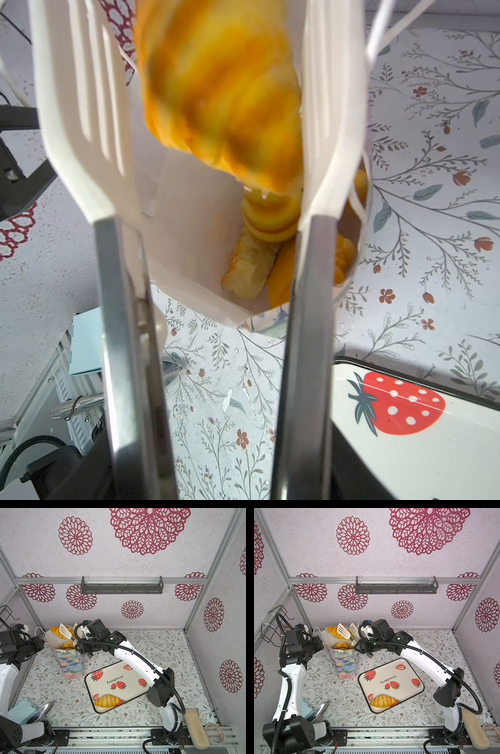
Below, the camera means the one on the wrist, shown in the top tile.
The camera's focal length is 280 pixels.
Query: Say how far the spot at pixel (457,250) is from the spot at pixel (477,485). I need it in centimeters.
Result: ~20.4 cm
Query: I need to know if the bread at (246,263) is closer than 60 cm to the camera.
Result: Yep
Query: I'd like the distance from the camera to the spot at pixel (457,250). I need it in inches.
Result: The spot at pixel (457,250) sits about 12.9 in away.
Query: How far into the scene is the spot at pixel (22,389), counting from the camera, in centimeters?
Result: The spot at pixel (22,389) sits about 58.1 cm away.
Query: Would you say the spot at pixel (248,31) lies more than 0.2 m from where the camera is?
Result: Nope
